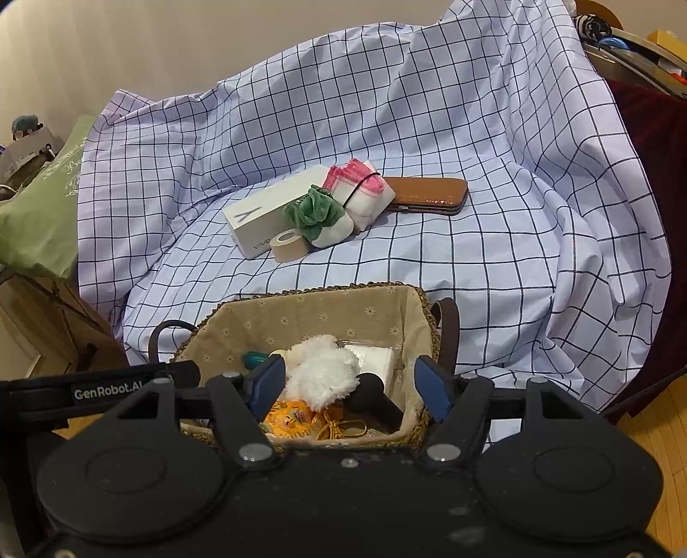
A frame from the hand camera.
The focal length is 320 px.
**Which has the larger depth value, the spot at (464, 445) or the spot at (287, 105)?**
spot at (287, 105)

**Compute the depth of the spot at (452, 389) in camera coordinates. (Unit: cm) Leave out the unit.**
8.7

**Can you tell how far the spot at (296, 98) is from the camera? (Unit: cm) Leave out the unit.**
56.5

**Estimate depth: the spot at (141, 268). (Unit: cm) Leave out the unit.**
48.1

